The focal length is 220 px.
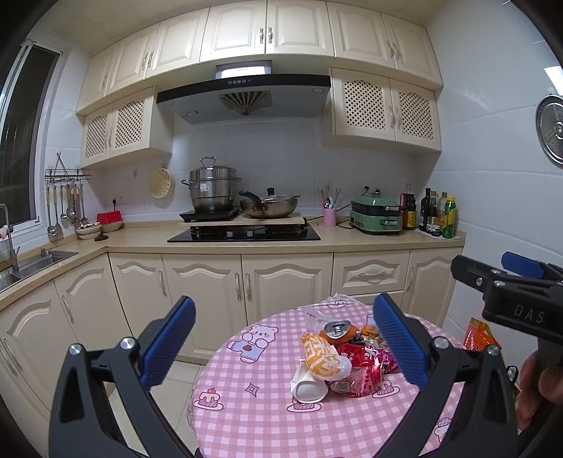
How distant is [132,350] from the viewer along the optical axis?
6.0 centimetres

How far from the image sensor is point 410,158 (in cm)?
138.1

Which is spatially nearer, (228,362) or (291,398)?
(291,398)

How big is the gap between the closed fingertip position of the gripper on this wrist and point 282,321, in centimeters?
43.8

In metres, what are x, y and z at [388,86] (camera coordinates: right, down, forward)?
(0.649, -0.921, 0.985)

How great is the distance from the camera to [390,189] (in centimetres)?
143.0

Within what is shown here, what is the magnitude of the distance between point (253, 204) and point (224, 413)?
36.21 inches

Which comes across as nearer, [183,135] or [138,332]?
[138,332]

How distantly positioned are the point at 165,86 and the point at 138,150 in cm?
46.2

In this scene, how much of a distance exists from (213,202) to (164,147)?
2.083 feet

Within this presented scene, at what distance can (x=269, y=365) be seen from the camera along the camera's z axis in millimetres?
374

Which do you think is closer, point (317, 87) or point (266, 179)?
point (317, 87)

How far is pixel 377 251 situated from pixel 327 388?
770 millimetres

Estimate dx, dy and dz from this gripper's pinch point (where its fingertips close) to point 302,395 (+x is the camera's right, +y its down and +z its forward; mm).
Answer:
(30, 225, 151)

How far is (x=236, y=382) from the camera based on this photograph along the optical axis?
326 millimetres

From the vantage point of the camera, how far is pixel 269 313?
100.5cm

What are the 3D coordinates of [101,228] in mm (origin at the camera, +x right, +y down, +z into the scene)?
(-1396, -58, 1225)

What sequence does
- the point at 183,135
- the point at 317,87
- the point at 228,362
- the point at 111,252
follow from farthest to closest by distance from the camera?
the point at 183,135, the point at 111,252, the point at 317,87, the point at 228,362

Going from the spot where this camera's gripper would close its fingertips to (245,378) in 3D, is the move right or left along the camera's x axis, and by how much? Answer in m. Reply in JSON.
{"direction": "left", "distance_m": 0.070}

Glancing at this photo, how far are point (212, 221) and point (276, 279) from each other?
0.44 meters

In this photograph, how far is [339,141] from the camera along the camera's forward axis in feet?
4.00

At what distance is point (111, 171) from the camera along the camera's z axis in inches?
54.22

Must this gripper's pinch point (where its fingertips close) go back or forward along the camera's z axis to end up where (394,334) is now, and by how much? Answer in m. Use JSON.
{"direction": "back", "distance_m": 0.045}

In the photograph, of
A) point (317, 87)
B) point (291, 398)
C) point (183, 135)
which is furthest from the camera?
point (183, 135)

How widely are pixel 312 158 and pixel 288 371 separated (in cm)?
131.0

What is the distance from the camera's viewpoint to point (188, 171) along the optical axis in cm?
140.4

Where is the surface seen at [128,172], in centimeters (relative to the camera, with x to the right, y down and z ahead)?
(-126.5, -51.6, 138.8)
